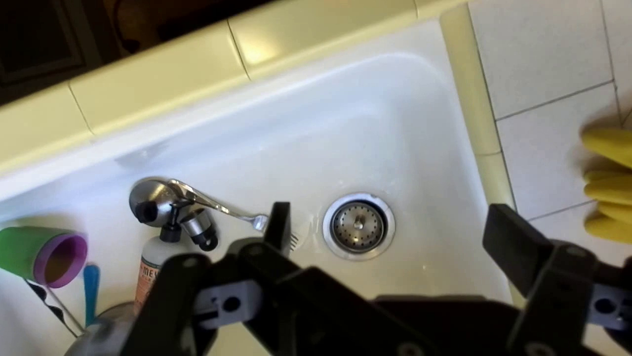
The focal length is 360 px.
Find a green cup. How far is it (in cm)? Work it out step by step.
Position in the image: (59, 257)
Edges: (40, 285), (45, 227)
Apparent size = sqrt((45 - 40)^2 + (285 - 227)^2) = 58 px
True size ≈ 8.4 cm
Depth = focal length * true size / apparent size = 360 * 8.4 / 58 = 52.1 cm
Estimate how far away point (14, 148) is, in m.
0.37
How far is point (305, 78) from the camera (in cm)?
33.1
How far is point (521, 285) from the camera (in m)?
0.13
